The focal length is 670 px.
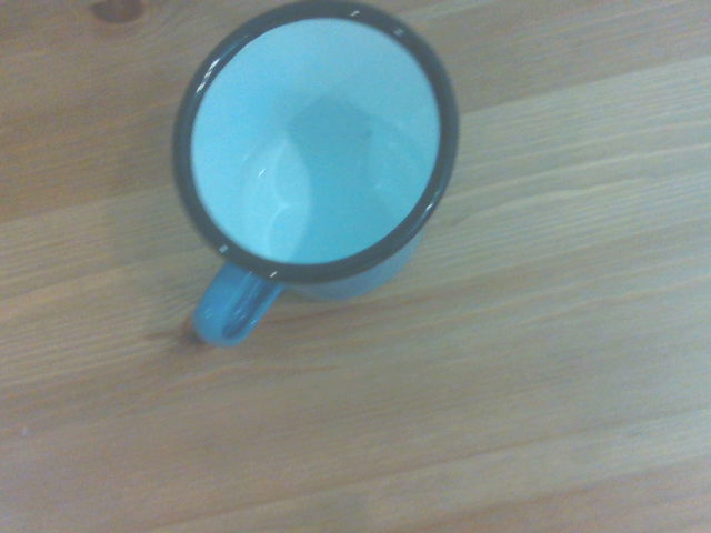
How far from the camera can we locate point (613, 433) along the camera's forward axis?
10.73 inches

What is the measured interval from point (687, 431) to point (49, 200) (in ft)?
0.940

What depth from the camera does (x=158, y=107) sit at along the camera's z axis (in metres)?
0.306

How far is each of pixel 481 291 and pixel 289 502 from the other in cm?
11.8

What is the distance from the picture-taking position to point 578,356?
10.94 inches

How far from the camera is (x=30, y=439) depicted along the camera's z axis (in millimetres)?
285

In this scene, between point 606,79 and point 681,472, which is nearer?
point 681,472

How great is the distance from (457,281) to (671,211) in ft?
0.308

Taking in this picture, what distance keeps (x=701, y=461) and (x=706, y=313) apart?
0.194ft

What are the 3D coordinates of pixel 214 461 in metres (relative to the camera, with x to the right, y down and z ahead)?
(-0.058, 0.081, 0.280)

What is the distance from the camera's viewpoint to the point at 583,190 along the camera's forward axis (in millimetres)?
288

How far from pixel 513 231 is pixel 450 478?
0.347 feet

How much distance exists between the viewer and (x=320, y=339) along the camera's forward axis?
0.286 m

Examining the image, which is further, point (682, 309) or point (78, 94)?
point (78, 94)

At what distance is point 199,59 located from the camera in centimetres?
30.9

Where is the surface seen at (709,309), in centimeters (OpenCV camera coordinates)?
(14.4, 1.8, 27.8)

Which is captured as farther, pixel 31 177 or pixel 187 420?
pixel 31 177

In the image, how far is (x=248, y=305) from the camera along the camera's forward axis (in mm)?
258

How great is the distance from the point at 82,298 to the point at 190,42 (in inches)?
4.92

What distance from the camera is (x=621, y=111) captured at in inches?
11.51

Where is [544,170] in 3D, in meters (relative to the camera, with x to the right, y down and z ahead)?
(0.081, -0.041, 0.291)
